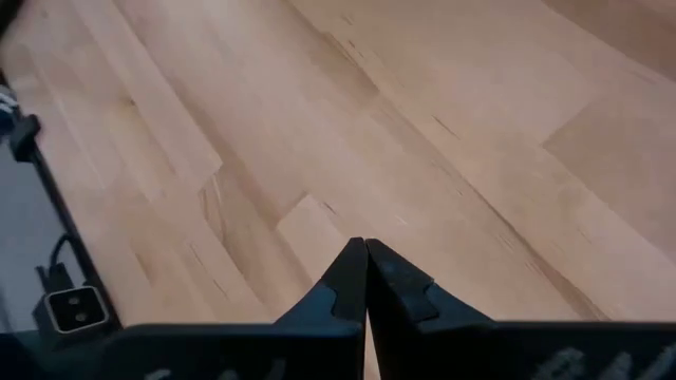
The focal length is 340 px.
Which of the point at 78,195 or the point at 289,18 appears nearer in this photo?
the point at 289,18

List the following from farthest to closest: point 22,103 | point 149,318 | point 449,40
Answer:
point 22,103 → point 149,318 → point 449,40

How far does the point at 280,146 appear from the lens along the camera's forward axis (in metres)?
0.291

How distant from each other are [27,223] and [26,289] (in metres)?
0.113

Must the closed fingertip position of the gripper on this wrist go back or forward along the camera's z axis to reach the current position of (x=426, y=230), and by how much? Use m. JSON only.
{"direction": "forward", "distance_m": 0.131}

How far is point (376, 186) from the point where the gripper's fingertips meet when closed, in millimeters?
150

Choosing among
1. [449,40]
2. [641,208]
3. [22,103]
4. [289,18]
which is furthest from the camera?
[22,103]

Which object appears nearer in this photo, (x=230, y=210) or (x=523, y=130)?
(x=523, y=130)

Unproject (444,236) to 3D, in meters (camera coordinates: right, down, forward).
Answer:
(0.074, 0.031, 0.236)

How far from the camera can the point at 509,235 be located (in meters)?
0.220

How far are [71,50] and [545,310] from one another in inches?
21.83

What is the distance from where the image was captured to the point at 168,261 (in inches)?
12.94

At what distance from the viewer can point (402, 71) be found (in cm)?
25.5

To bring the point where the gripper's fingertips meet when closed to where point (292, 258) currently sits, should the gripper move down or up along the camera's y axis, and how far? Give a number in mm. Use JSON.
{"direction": "down", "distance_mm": 34}

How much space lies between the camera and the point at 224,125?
31.5cm

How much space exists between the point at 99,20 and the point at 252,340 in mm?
501

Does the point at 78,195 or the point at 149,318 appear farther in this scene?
the point at 78,195

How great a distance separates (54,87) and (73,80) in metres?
0.038

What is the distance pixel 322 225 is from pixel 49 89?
414 mm

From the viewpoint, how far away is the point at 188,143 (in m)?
0.331

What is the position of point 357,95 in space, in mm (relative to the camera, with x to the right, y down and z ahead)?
(16, -75, 267)

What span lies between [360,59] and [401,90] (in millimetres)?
43

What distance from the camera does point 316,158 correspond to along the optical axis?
0.277 metres

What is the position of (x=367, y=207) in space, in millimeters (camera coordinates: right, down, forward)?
(23, 11, 258)

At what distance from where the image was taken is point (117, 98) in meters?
0.377

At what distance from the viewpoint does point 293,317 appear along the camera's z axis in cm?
6.1

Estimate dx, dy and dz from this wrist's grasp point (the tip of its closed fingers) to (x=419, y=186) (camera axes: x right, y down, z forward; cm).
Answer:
(4.8, -2.3, 13.5)
